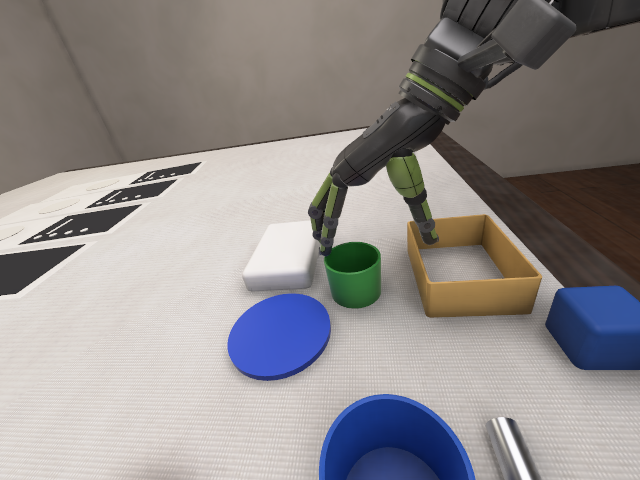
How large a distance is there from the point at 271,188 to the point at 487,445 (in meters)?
0.642

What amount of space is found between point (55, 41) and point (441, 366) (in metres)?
3.207

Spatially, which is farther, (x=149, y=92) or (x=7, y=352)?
(x=149, y=92)

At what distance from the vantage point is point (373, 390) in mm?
238

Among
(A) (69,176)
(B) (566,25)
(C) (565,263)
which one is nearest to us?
(B) (566,25)

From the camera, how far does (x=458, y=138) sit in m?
2.228

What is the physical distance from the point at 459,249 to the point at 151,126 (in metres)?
2.792

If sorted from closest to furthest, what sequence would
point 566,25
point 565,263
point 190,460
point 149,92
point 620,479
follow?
point 566,25, point 620,479, point 190,460, point 565,263, point 149,92

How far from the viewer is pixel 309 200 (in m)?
0.617

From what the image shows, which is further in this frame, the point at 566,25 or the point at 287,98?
the point at 287,98

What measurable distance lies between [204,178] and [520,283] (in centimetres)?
88.9

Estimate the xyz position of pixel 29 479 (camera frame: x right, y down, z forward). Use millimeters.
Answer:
(-225, 185, 221)

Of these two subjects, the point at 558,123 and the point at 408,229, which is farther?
the point at 558,123

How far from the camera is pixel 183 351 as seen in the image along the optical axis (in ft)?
1.010

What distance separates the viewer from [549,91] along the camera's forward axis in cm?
200.8

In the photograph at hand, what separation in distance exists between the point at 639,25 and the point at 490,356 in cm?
279.3

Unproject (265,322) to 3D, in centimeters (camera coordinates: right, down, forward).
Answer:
(-6.0, 9.1, 31.6)

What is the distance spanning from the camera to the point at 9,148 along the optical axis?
1793 mm

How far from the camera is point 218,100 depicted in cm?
227.1

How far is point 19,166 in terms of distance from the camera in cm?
183.8

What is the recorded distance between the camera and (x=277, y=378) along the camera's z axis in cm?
26.0

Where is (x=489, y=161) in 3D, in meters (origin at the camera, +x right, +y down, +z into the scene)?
(1.357, -0.629, 2.292)

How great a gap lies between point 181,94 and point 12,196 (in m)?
1.501
